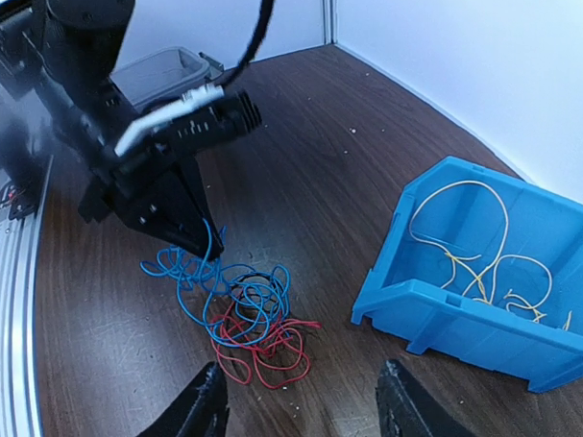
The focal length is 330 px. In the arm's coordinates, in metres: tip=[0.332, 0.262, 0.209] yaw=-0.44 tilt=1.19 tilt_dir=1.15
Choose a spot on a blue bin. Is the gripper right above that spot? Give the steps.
Blue bin: at (554, 230)
Where the gripper would land: (313, 429)
Error right in the image ≈ 0.249 m
Error up in the image ≈ 0.133 m
Image right, in the arm's axes = (cos(yaw), sin(yaw)) = (cos(-0.44), sin(-0.44)) = (0.905, -0.426)
Image up, in the arm's axes = (-sin(yaw), cos(yaw)) = (0.426, 0.905)
Move = error right × image right + error up × image up = 0.249 × (0.905, -0.426) + 0.133 × (0.426, 0.905) = (0.282, 0.014) m
Goal = tip + move = (0.332, 0.262) + (0.282, 0.014) = (0.614, 0.276) m
Length of the move = √(0.282² + 0.014²) = 0.282 m
Lined up (within 0.02 m)? 0.282 ≥ 0.02, so no
